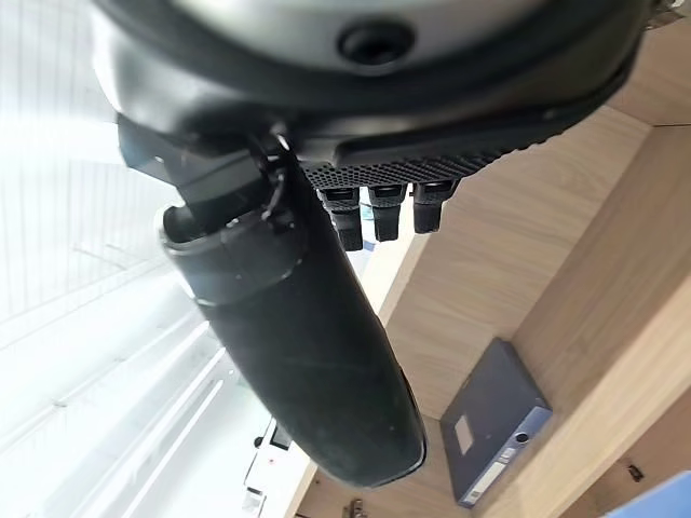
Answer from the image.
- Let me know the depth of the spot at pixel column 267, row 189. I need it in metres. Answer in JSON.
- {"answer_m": 0.061}
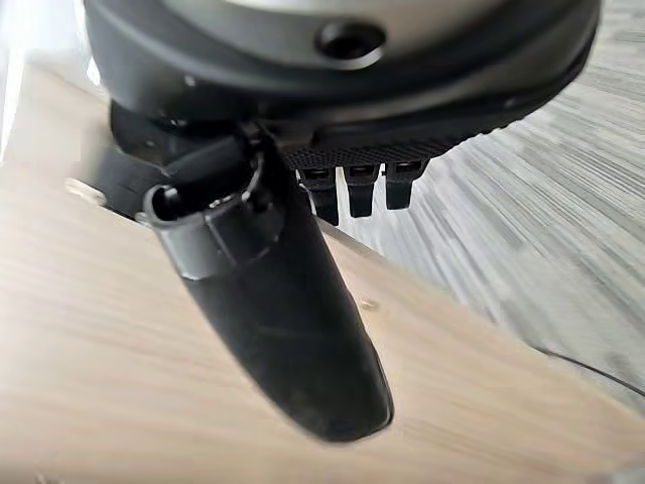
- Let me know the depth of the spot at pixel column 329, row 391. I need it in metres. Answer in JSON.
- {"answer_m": 0.075}
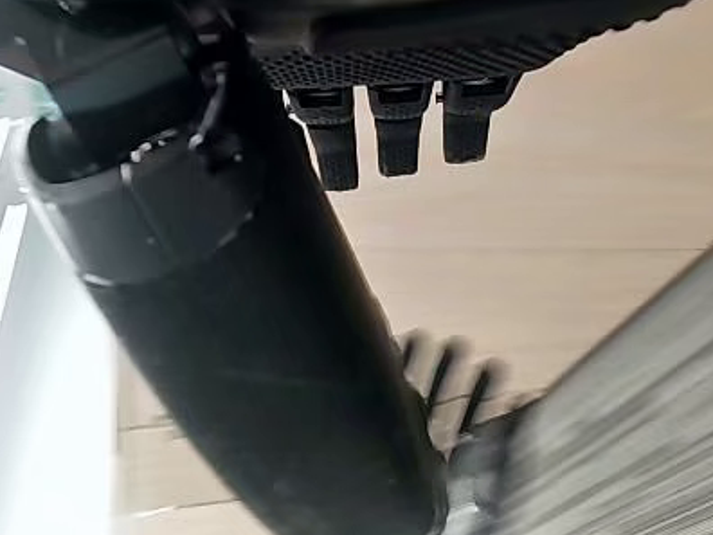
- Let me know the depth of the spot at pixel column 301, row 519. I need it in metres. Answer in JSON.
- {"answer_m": 0.091}
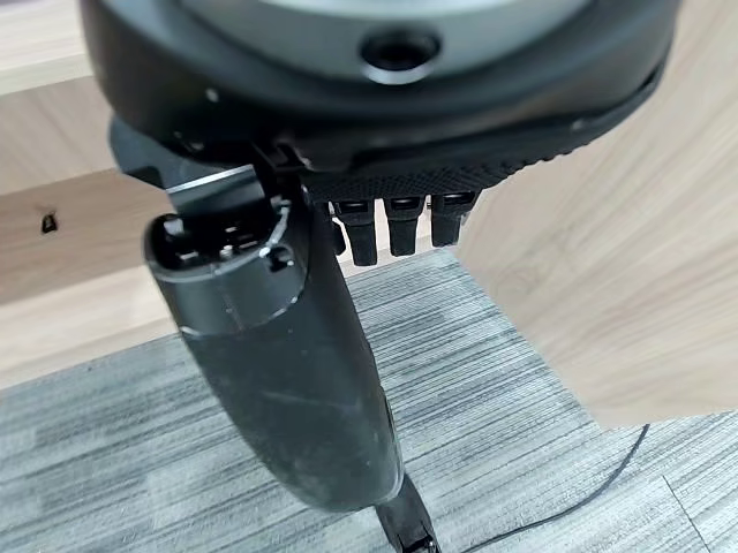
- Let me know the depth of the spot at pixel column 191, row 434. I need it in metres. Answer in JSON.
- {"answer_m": 0.518}
